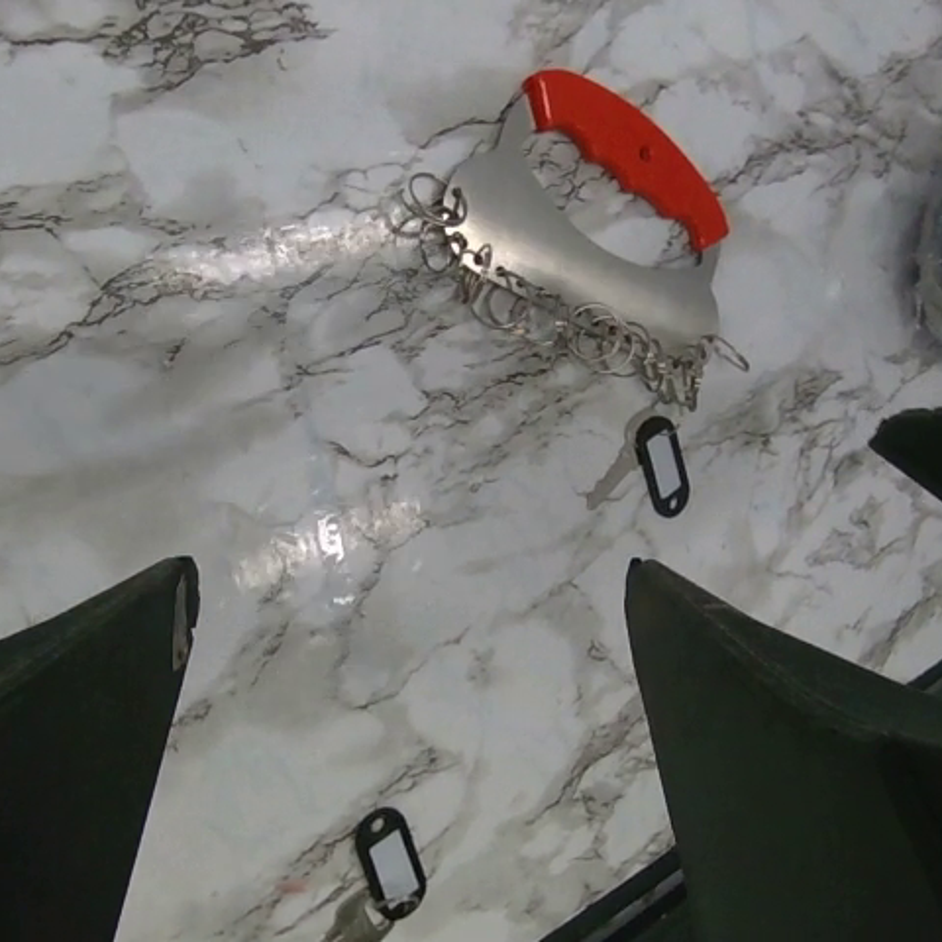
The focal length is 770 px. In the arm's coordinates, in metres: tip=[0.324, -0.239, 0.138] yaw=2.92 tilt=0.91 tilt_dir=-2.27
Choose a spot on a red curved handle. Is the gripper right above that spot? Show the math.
Red curved handle: at (613, 132)
Spot straight below the gripper: (236, 509)
Error right in the image ≈ 0.148 m
Error up in the image ≈ 0.140 m
Image right, in the arm's axes = (cos(yaw), sin(yaw)) = (cos(2.92), sin(2.92)) = (-0.976, 0.220)
Image up, in the arm's axes = (-sin(yaw), cos(yaw)) = (-0.220, -0.976)
Move = error right × image right + error up × image up = 0.148 × (-0.976, 0.220) + 0.140 × (-0.220, -0.976) = (-0.175, -0.104) m
Target = tip + move = (0.324, -0.239) + (-0.175, -0.104) = (0.149, -0.343) m
Distance to move = √((-0.175)² + (-0.104)²) = 0.204 m
Lined up (within 0.02 m)? 0.204 ≥ 0.02, so no
